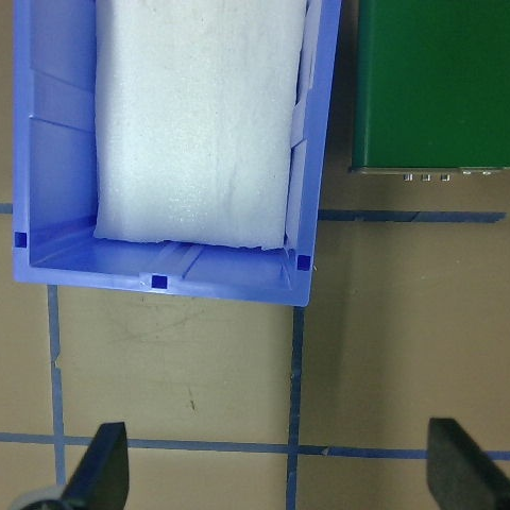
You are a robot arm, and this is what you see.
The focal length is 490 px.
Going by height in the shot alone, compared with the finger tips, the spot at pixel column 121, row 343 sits higher.
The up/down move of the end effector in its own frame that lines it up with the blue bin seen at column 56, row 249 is 1.6 in up.
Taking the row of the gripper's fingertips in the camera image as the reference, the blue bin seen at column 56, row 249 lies above it.
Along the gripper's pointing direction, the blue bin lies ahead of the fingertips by 8.3 in.
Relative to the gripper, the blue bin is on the left.
